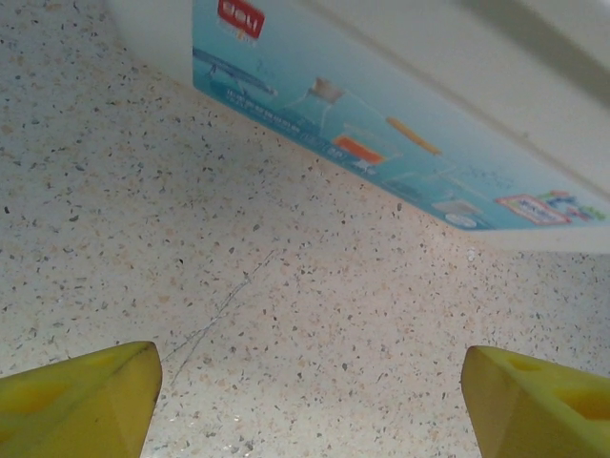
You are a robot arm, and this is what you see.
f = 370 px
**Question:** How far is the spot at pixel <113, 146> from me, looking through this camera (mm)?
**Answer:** About 192 millimeters

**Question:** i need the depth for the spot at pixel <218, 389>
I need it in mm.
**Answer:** About 195 millimeters

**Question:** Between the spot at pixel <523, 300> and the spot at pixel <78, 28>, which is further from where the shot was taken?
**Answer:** The spot at pixel <523, 300>

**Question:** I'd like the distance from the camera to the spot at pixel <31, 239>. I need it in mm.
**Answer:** About 177 millimeters

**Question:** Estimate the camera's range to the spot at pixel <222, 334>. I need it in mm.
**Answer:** About 199 millimeters

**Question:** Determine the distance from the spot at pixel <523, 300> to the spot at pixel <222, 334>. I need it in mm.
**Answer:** About 213 millimeters

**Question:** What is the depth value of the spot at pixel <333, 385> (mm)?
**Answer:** About 215 millimeters

